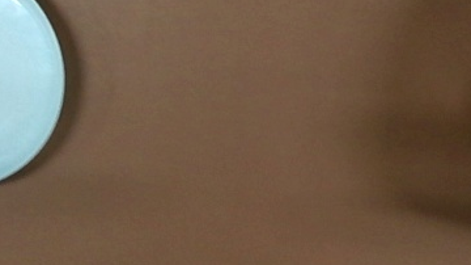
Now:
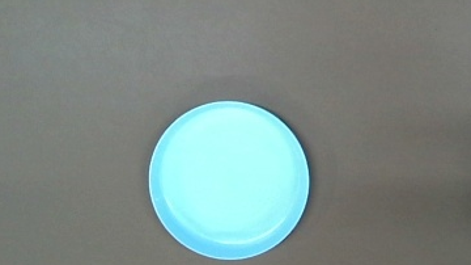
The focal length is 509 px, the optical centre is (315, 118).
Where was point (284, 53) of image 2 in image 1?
out of view
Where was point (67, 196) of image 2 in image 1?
out of view
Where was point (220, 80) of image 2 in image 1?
out of view
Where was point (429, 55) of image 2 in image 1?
out of view
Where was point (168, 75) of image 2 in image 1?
out of view
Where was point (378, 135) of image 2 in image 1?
[180, 26]
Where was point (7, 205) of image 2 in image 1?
out of view
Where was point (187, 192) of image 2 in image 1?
out of view
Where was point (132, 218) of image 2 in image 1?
out of view
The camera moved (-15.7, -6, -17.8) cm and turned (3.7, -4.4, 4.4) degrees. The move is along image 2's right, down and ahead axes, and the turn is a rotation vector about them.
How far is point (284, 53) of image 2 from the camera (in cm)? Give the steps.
Same point in image 1: out of view, so can't triangulate
Estimated depth ≈ 59.4 cm
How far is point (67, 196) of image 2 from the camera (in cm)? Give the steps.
Same point in image 1: out of view, so can't triangulate
Estimated depth ≈ 60.6 cm
